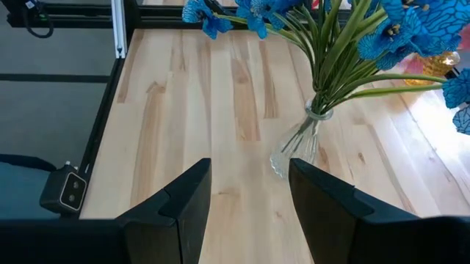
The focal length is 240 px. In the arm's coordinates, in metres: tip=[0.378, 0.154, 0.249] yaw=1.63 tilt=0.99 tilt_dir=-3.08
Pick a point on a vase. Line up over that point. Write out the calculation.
Vase: pixel (297, 144)
Going straight down, the gripper lands at: (239, 256)
Offset right in the picture ≈ 0.081 m
Offset up in the picture ≈ 0.132 m
Picture right, in the arm's axes = (cos(yaw), sin(yaw)) = (cos(1.63), sin(1.63)) = (-0.059, 0.998)
Picture up, in the arm's axes = (-sin(yaw), cos(yaw)) = (-0.998, -0.059)
Move = offset right × picture right + offset up × picture up = 0.081 × (-0.059, 0.998) + 0.132 × (-0.998, -0.059) = (-0.137, 0.073) m
New position = tip + move = (0.378, 0.154) + (-0.137, 0.073) = (0.241, 0.227) m
Distance to move = √((-0.137)² + 0.073²) = 0.155 m
Lined up to begin with (within 0.02 m)? 0.155 ≥ 0.02, so no
